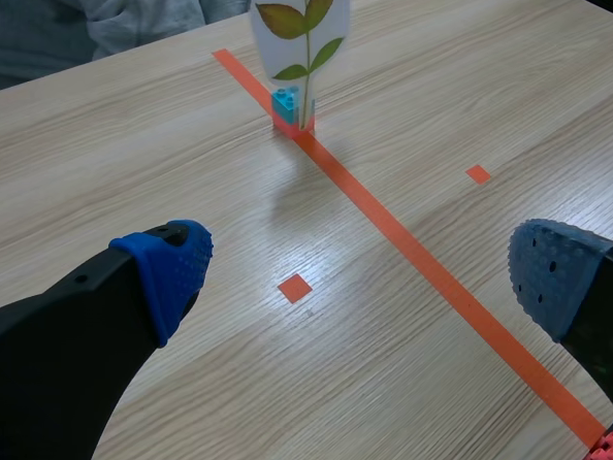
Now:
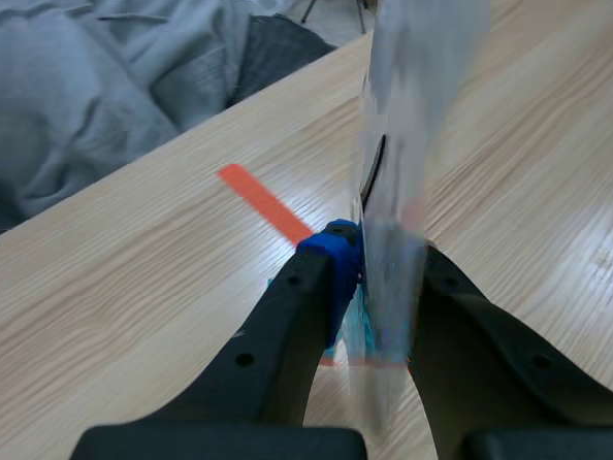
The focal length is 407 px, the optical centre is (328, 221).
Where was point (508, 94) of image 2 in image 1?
[431, 31]
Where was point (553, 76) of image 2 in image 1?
[470, 24]
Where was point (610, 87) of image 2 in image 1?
[509, 35]
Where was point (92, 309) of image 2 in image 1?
[118, 111]
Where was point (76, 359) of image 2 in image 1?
[106, 133]
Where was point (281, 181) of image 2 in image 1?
[253, 62]
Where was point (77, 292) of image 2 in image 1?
[111, 102]
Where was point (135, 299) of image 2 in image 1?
[146, 110]
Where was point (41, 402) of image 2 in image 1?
[83, 149]
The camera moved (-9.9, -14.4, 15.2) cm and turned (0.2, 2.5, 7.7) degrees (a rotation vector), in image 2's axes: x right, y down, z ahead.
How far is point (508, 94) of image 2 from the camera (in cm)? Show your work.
Same point in image 1: (431, 31)
Lens distortion: small
Without the rotation = (431, 31) rotated by (-0.2, -2.5, -7.7) degrees = (386, 24)
Parallax in x = 386 - 508 = -122 px
Pixels from centre = 386 - 328 = 58 px
Depth = (focal length * move right - pixels from centre * move ahead) / parallax = (407 * (-9.9) - 58 * 15.2) / (-122) = (-4029.3 - 881.6) / (-122) = -4910.9 / (-122) = 40.3 cm
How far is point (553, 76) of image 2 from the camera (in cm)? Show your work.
Same point in image 1: (470, 24)
Lens distortion: small
Without the rotation = (470, 24) rotated by (-0.2, -2.5, -7.7) degrees = (423, 12)
Parallax in x = 423 - 553 = -130 px
Pixels from centre = 423 - 328 = 95 px
Depth = (focal length * move right - pixels from centre * move ahead) / parallax = (407 * (-9.9) - 95 * 15.2) / (-130) = (-4029.3 - 1444) / (-130) = -5473.3 / (-130) = 42.1 cm
